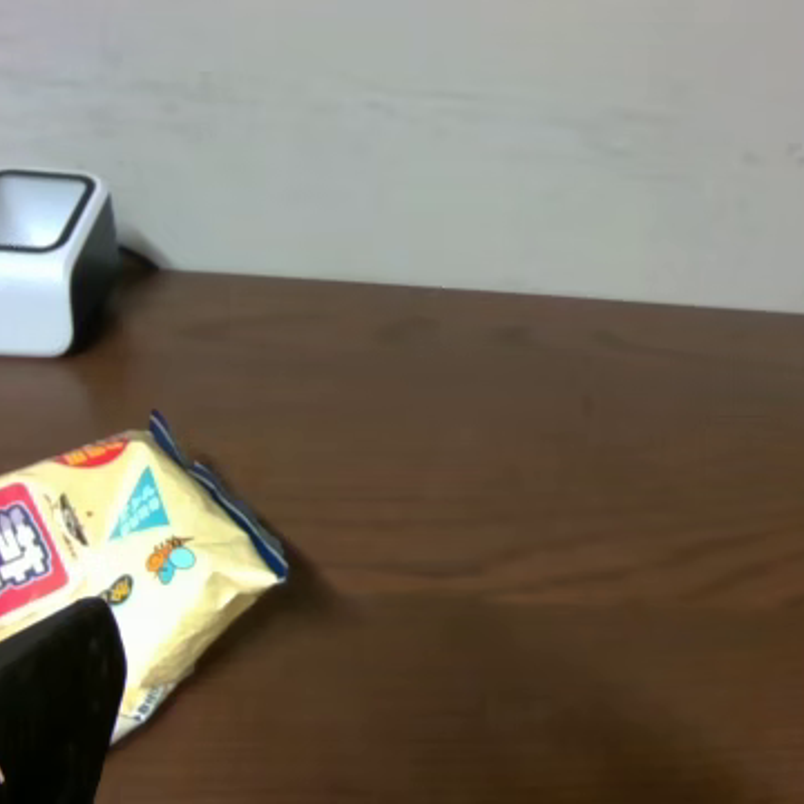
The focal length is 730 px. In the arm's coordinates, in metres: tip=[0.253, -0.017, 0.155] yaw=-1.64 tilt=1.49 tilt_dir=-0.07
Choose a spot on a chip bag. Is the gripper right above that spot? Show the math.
Chip bag: pixel (110, 523)
Going straight down, the gripper lands: below the picture
Offset right in the picture ≈ -0.128 m
Offset up in the picture ≈ 0.142 m
Picture right, in the arm's axes = (cos(yaw), sin(yaw)) = (cos(-1.64), sin(-1.64)) = (-0.069, -0.998)
Picture up, in the arm's axes = (-sin(yaw), cos(yaw)) = (0.998, -0.069)
Move = offset right × picture right + offset up × picture up = -0.128 × (-0.069, -0.998) + 0.142 × (0.998, -0.069) = (0.151, 0.118) m
Goal = tip + move = (0.253, -0.017) + (0.151, 0.118) = (0.404, 0.101) m
Length of the move = √(0.151² + 0.118²) = 0.192 m
Lined up (within 0.02 m)? 0.192 ≥ 0.02, so no
